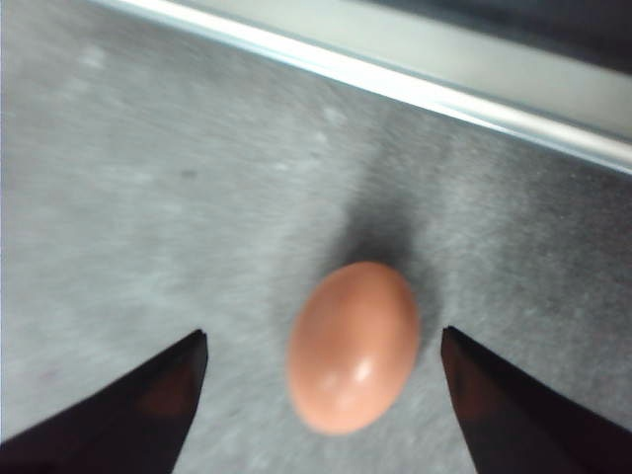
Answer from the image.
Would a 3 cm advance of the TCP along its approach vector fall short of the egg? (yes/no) No
